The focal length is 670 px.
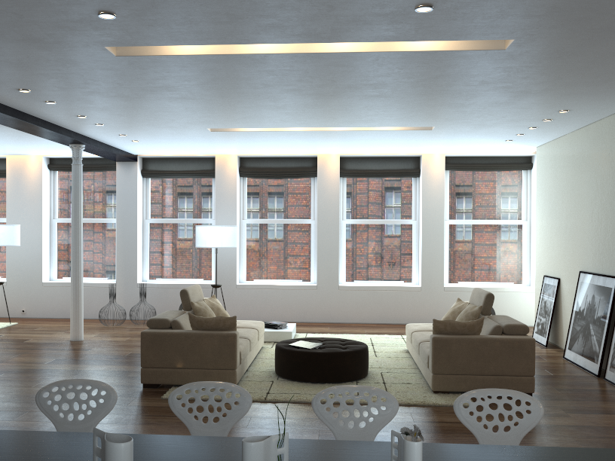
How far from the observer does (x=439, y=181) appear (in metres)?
11.9

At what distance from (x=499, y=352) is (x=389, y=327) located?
4.91m

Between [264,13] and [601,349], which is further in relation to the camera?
[601,349]

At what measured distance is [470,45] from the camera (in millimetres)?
5113

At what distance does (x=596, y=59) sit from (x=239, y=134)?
5.18 metres

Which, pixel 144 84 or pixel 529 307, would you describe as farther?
pixel 529 307

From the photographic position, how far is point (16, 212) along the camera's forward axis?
12198mm

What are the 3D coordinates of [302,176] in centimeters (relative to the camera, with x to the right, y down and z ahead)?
(-9, -98, 1223)

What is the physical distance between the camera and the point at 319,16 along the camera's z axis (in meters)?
4.31

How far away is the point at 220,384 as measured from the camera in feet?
11.3

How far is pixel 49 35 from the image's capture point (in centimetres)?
469

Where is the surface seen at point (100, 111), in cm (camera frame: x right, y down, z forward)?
(-239, -137, 765)

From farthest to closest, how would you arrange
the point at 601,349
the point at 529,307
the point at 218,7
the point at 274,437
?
the point at 529,307
the point at 601,349
the point at 218,7
the point at 274,437

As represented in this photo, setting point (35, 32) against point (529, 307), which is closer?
point (35, 32)

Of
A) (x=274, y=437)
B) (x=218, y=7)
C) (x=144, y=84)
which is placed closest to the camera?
(x=274, y=437)

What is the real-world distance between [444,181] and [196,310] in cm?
590

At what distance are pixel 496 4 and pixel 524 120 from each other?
4.40 m

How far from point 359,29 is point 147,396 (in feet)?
13.2

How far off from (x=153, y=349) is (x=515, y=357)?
3.63 m

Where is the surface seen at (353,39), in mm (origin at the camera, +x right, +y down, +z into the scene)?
(325, -1366, 4815)

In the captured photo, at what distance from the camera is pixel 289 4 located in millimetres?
4066

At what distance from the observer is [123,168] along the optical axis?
39.7ft

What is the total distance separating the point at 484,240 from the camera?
1214 cm
